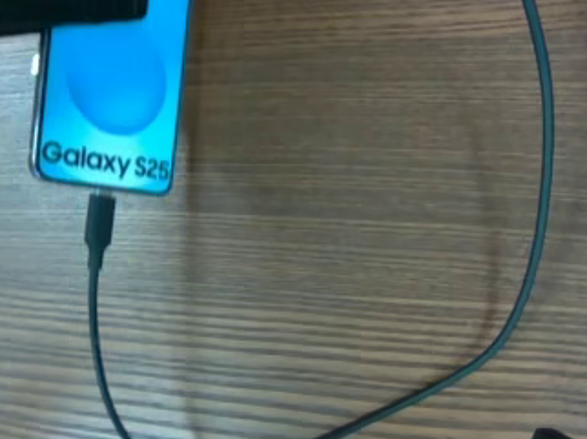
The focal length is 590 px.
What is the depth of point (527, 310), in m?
0.26
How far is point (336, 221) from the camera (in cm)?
28.1
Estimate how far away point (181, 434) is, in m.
0.31
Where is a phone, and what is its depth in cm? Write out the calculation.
Pixel: (108, 102)
Edge pixels: (43, 40), (184, 54)
Size in the image = sqrt((184 - 43)^2 + (54 - 40)^2) = 142 px
Actual size: about 6.3 cm
Depth = focal length * actual size / size in the image = 590 * 6.3 / 142 = 26.2 cm
